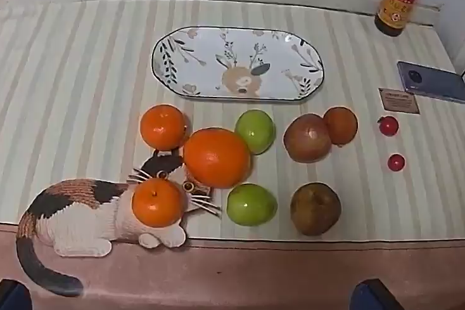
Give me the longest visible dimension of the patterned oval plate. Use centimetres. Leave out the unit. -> 28.1
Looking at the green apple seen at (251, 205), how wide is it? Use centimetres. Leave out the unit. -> 6.3
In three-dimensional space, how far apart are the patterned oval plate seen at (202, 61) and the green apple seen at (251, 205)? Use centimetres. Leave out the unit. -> 27.6
